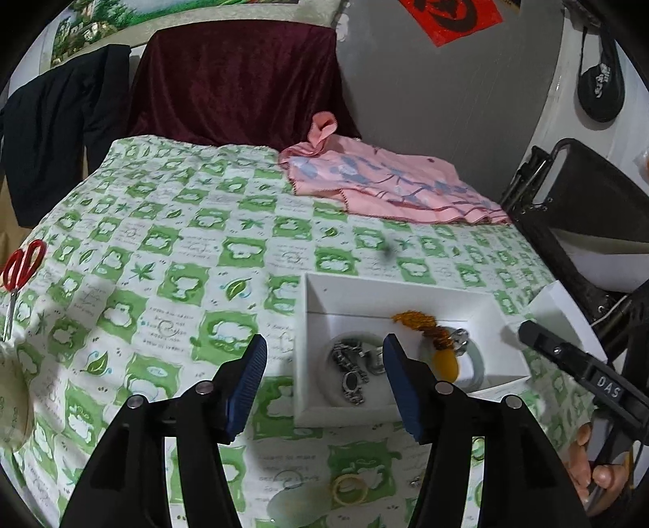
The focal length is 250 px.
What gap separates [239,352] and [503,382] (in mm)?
224

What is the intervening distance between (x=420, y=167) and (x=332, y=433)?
26.41 inches

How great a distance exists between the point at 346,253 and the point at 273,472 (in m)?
0.22

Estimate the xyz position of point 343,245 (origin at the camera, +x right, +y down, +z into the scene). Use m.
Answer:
(0.019, -0.034, 0.276)

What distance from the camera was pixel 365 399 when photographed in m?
0.16

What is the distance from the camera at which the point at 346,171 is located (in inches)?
15.64

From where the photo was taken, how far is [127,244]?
200 millimetres

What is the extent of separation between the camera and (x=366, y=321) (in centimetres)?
20.8

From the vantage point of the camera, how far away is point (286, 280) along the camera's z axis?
221mm

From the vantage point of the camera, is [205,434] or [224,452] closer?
[205,434]

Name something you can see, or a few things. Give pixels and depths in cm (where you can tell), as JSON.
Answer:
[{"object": "pale bangle", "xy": [477, 366]}, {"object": "silver chain bracelet", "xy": [351, 366]}, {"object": "amber pendant", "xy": [444, 364], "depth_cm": 17.8}, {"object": "green-checked tablecloth", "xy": [170, 252], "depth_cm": 20.9}, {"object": "white box", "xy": [312, 410], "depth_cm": 10.6}]

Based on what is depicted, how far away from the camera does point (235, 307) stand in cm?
18.6

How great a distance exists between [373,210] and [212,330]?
0.26 m

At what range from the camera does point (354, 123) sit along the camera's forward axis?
2.024 ft

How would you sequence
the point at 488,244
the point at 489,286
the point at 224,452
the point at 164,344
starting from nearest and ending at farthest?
the point at 224,452 → the point at 164,344 → the point at 489,286 → the point at 488,244

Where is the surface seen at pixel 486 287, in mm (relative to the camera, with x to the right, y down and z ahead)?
(218, 15, 289)

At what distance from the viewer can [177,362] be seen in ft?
0.47

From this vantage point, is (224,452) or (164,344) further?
(164,344)
